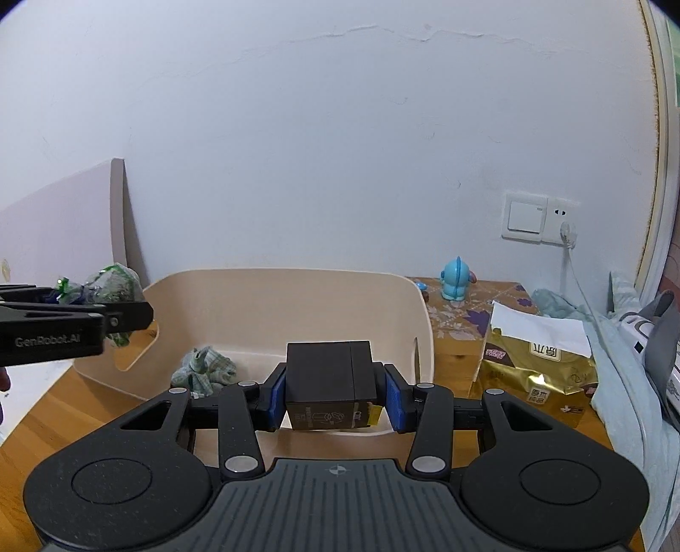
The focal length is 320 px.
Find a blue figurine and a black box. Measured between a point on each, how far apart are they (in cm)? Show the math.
Blue figurine: pixel (457, 274), depth: about 47.9 cm
Black box: pixel (329, 378), depth: about 12.3 cm
Offset across the image: about 20.5 cm
Depth offset = 47.9 - 12.3 = 35.6 cm
Total distance = sqrt(offset across the image^2 + depth offset^2) = sqrt(20.5^2 + 35.6^2) = 41.1 cm
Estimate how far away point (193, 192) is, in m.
0.576
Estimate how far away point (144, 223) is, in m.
0.624
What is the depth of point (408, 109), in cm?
45.1
